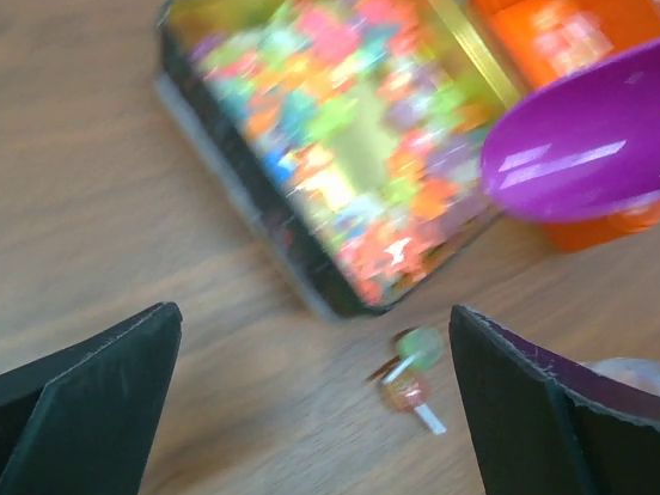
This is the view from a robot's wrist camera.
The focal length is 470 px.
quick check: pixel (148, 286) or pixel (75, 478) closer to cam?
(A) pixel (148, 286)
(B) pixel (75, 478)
(B)

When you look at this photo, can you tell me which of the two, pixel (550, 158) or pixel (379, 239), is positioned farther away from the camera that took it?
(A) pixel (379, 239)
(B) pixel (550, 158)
(A)

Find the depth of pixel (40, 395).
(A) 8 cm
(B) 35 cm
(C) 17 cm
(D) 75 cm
(A)

